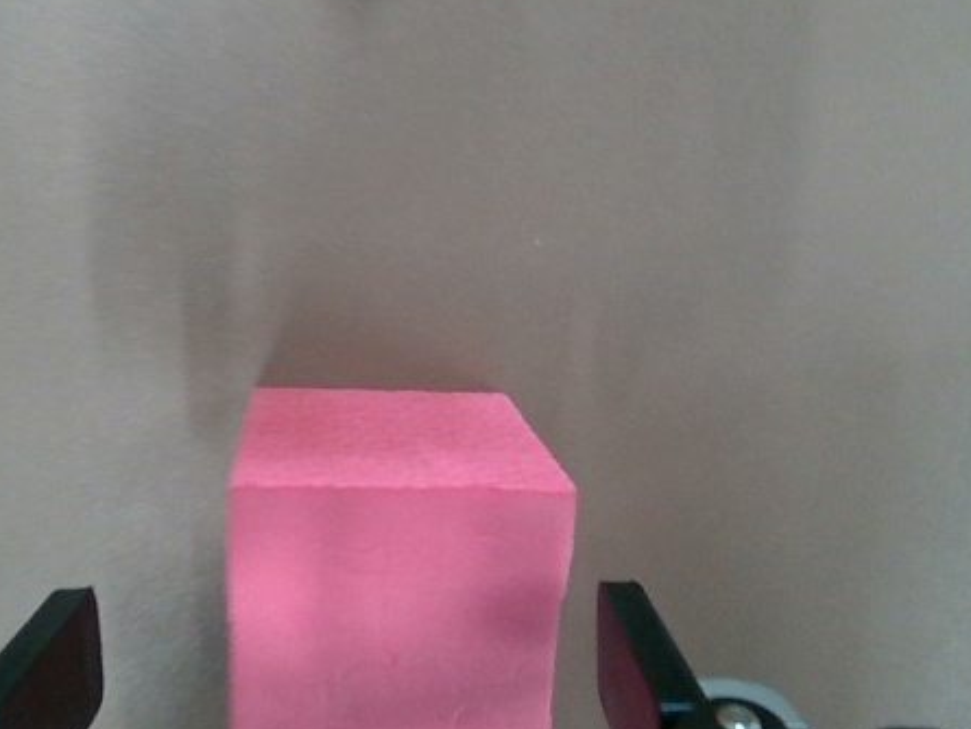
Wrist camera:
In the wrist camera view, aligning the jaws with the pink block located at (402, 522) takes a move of 10 millimetres right and 24 millimetres up.
